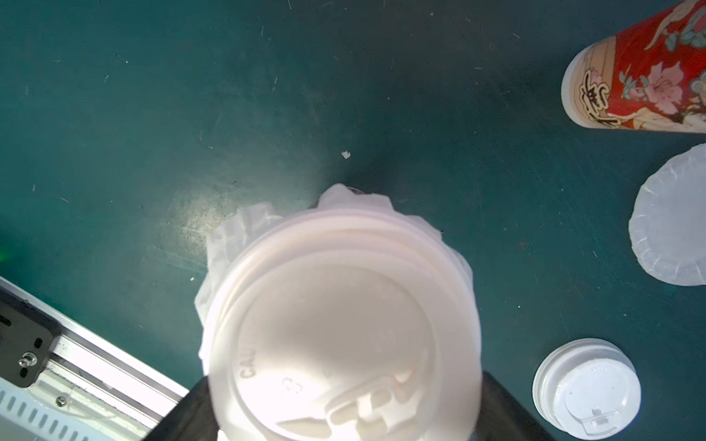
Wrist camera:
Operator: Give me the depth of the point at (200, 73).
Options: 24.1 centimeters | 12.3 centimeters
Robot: 24.1 centimeters
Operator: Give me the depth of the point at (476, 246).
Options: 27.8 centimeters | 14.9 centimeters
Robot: 27.8 centimeters
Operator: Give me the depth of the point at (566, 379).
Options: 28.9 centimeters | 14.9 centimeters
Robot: 28.9 centimeters
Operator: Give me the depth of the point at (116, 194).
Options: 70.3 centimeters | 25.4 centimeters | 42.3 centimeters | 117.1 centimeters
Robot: 25.4 centimeters
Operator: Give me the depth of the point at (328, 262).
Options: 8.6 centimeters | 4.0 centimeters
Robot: 8.6 centimeters
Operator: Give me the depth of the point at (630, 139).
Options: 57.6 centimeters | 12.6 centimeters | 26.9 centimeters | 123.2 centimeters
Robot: 26.9 centimeters
